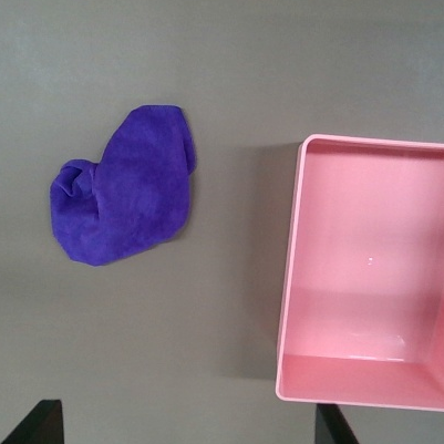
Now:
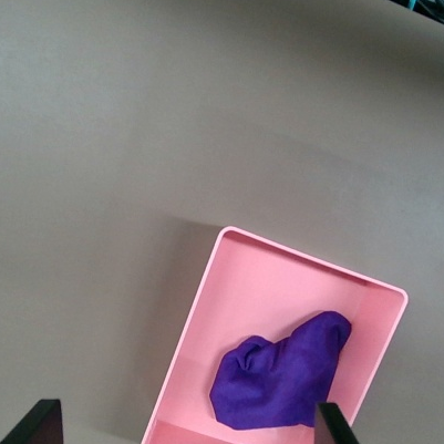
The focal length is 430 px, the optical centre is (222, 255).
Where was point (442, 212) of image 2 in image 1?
out of view
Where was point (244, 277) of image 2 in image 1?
[334, 189]
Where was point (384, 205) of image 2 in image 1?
out of view
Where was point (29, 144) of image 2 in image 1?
[82, 118]
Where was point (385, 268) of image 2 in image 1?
out of view
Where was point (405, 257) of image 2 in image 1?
out of view
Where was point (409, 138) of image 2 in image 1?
out of view
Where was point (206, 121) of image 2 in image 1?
[252, 32]
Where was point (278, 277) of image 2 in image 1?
[371, 179]
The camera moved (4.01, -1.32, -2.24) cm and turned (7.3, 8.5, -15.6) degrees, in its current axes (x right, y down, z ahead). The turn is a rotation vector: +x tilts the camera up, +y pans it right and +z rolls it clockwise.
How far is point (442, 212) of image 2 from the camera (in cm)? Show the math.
Match in image 1: out of view, so can't triangulate
Depth by eye: about 59.5 cm
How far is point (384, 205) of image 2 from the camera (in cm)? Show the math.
Match in image 1: out of view, so can't triangulate
Depth by eye: about 59.0 cm
